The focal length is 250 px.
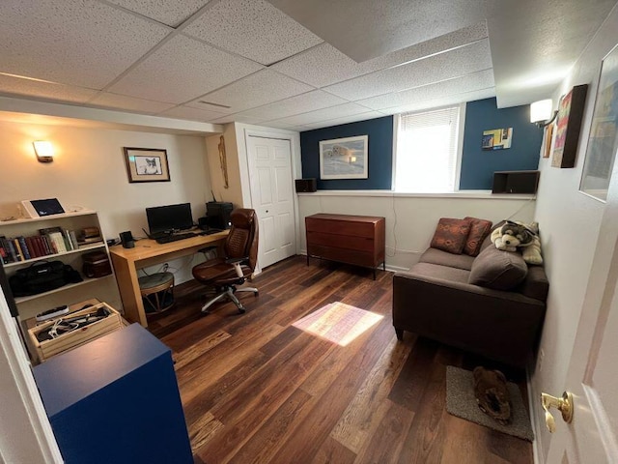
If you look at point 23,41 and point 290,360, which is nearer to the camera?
point 23,41

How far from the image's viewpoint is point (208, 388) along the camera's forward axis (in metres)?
1.83

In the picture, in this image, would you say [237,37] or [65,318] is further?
[65,318]

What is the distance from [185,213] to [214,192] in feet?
2.03

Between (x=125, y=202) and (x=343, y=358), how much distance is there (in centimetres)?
303

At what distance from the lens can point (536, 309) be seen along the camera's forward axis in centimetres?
156

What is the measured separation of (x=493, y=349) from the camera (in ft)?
5.74

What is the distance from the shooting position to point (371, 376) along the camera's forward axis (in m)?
1.87

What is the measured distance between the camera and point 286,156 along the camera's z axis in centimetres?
423

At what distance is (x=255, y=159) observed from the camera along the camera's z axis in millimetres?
3686

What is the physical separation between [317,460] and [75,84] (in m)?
2.85

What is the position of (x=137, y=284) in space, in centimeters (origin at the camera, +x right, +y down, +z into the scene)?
(-172, 53, 254)

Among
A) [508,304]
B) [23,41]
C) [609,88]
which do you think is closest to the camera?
[609,88]

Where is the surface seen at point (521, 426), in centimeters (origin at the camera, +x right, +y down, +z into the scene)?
(122, 112, 146)

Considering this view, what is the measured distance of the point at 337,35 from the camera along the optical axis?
1.20m

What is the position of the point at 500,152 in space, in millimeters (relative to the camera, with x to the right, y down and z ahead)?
(2154, -895, 2848)

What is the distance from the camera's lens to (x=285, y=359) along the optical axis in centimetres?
209

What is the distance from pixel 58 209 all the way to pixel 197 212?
5.13 ft

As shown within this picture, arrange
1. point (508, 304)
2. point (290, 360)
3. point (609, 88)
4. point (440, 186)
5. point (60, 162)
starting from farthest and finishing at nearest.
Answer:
point (440, 186) → point (60, 162) → point (290, 360) → point (508, 304) → point (609, 88)

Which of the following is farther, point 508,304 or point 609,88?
point 508,304

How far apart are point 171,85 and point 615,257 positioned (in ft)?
8.02

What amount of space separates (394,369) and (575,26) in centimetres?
219

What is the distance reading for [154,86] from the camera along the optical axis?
191 cm
